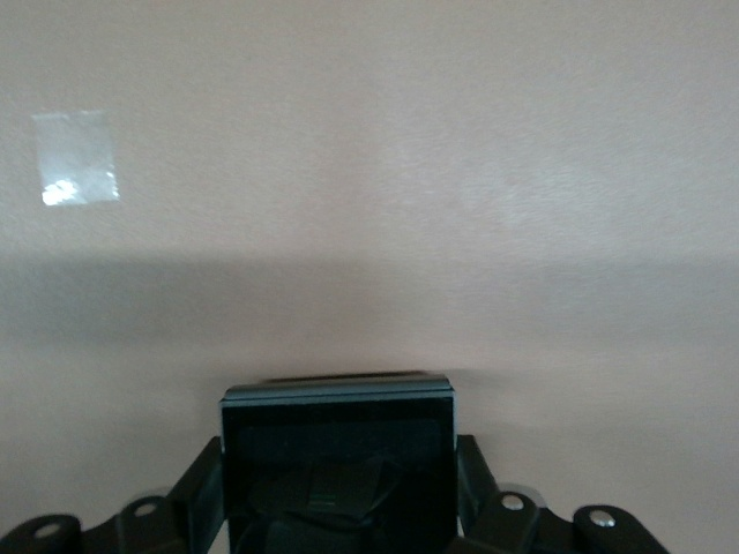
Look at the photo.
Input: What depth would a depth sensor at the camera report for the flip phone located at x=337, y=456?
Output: It's 13.8 cm away.
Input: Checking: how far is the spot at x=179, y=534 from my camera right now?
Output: Approximately 9.6 cm.
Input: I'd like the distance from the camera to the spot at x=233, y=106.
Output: I'd say 14.9 cm.
